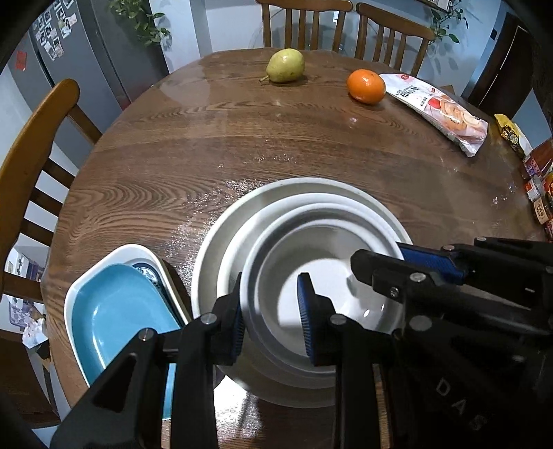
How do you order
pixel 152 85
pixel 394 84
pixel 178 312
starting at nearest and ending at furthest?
pixel 178 312
pixel 394 84
pixel 152 85

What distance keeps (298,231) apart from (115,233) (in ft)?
0.657

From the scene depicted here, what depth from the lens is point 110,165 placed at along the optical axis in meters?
0.221

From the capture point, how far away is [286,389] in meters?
0.093

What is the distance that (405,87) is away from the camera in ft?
0.914

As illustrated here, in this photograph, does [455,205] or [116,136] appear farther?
[116,136]

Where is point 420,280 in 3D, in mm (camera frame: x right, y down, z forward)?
(56, 21, 67)

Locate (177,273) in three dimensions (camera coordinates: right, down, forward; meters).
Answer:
(-0.088, 0.041, 0.168)

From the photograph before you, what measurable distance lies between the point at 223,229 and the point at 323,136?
0.584ft

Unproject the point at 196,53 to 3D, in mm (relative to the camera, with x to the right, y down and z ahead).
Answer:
(-451, -962, 822)

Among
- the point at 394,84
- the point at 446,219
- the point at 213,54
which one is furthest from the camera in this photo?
the point at 213,54

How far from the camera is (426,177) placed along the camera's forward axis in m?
0.217

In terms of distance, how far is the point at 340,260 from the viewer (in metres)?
0.123

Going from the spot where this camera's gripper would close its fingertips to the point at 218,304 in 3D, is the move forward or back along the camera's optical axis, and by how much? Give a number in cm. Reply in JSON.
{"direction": "back", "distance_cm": 4.4}

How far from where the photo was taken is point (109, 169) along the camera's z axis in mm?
218

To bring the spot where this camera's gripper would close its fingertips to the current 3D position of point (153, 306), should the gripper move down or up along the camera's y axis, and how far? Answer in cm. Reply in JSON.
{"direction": "down", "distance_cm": 3.0}

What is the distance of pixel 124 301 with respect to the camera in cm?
14.1

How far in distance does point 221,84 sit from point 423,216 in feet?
1.163

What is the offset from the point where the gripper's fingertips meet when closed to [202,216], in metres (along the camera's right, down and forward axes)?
(-0.071, -0.044, 0.060)

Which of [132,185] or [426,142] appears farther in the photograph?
[426,142]

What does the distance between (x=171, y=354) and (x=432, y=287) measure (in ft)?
0.332

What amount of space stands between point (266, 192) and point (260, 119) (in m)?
0.162

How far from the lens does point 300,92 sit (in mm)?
274

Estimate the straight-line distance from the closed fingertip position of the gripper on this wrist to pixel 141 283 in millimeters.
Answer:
105

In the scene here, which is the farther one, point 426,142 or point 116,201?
point 426,142

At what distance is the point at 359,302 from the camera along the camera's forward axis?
0.115m

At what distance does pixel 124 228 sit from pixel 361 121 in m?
0.323
